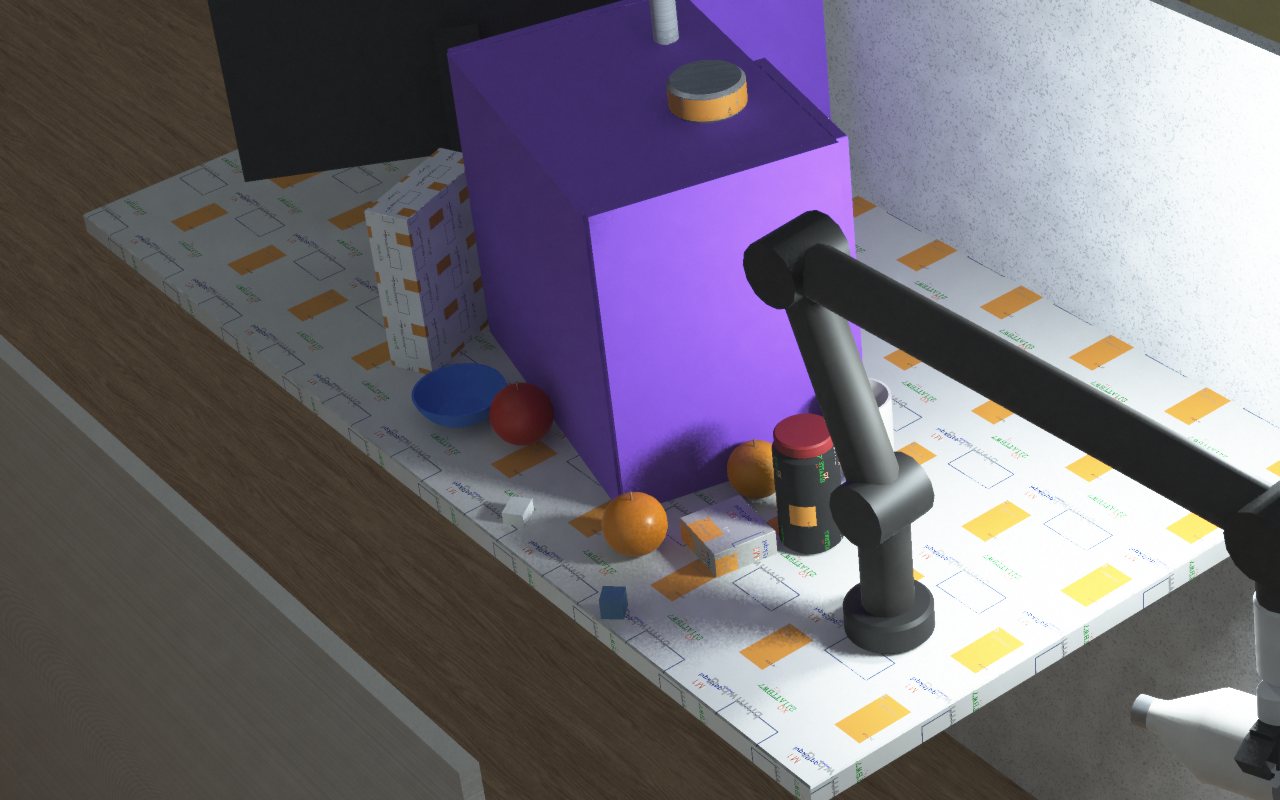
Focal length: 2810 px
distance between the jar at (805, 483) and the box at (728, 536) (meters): 0.11
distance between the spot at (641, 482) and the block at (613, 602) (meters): 0.19
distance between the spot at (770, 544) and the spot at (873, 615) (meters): 0.18
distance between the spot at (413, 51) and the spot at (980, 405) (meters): 0.84
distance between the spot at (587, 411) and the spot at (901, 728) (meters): 0.55
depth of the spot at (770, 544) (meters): 2.96
